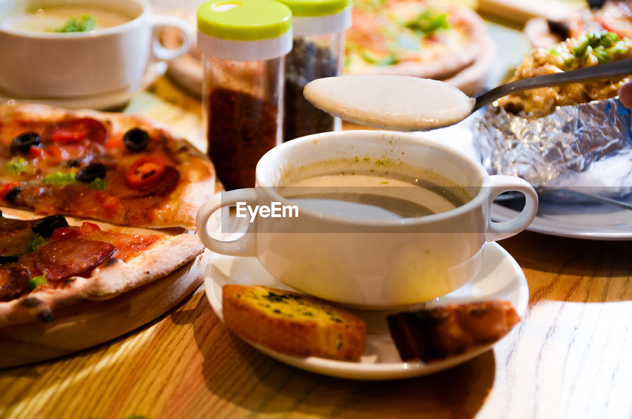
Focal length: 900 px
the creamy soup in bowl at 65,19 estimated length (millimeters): 92
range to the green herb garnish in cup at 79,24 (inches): 24.4
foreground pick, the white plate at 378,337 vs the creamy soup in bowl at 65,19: white plate
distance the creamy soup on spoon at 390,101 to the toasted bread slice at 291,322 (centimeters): 13.1
